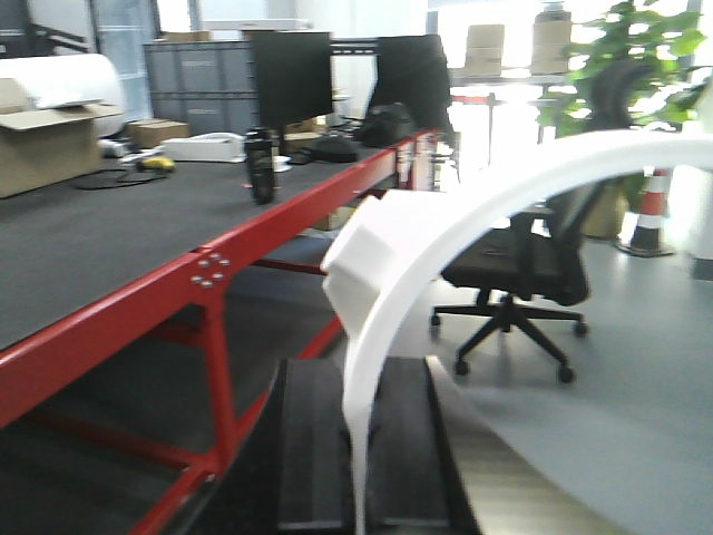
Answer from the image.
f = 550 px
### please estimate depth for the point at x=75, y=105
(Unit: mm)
1791mm

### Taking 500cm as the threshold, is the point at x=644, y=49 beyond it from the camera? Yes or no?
no

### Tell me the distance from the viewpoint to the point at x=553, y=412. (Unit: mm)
1829mm

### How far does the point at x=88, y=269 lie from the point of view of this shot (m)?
1.153m

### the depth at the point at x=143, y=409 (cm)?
194.9cm

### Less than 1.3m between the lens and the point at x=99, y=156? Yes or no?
no

